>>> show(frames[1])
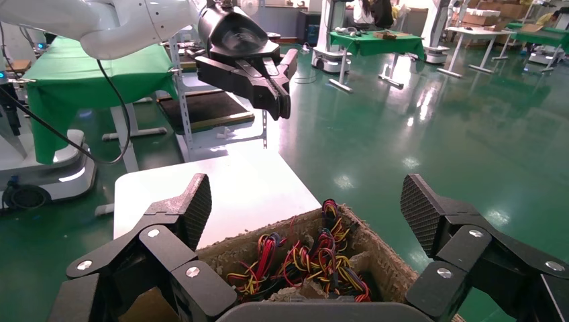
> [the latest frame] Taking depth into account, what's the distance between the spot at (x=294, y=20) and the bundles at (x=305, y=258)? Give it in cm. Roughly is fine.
650
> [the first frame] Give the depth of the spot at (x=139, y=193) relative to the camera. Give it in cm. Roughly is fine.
93
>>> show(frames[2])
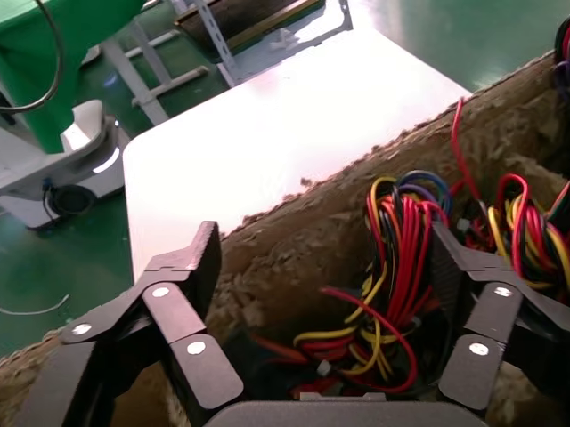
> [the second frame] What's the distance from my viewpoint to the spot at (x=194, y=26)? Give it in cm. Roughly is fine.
175
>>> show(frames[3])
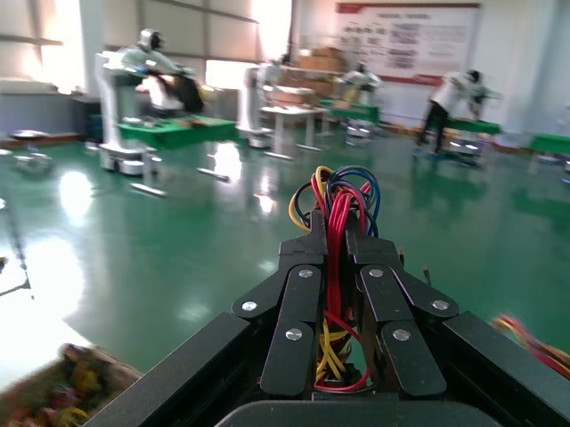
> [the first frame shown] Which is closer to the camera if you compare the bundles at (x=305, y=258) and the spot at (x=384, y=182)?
bundles at (x=305, y=258)
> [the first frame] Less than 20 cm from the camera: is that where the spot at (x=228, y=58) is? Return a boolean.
False
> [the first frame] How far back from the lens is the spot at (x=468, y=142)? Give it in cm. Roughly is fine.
295
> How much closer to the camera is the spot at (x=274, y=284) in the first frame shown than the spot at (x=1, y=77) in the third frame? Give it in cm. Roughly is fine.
544
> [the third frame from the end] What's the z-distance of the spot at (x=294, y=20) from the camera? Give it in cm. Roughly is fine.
611
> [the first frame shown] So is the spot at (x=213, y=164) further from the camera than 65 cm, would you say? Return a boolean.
True
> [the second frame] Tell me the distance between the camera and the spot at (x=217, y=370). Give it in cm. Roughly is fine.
8
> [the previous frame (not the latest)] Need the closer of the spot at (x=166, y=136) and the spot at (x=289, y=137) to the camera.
spot at (x=289, y=137)
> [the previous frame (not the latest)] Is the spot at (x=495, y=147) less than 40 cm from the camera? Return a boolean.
True
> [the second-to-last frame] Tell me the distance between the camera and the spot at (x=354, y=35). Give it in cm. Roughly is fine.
83
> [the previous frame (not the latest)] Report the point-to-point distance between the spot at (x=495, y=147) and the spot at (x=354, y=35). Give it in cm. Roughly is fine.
73
